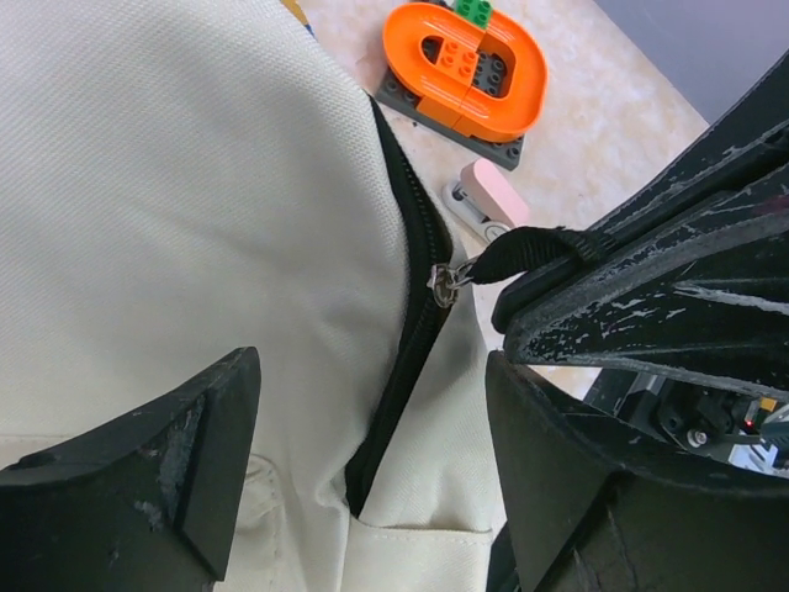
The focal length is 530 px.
Prompt: If the image is read out row by row starting from the top, is the black zipper track near column 427, row 234 reached before the orange block toy near column 462, row 83?
Response: No.

Prompt: If you spun the picture half a turn, which of the black zipper track near column 427, row 234 or the orange block toy near column 462, row 83 would sit lower in the frame?
Response: The orange block toy.

Prompt: Relative to the orange block toy near column 462, row 83, does the black zipper track near column 427, row 234 belong to the background or the foreground of the shot?
Response: The foreground.

Prompt: If a depth image from this camera shows near things brighter, would the black zipper track near column 427, row 234 appear darker than the orange block toy near column 462, row 83?
Response: No.

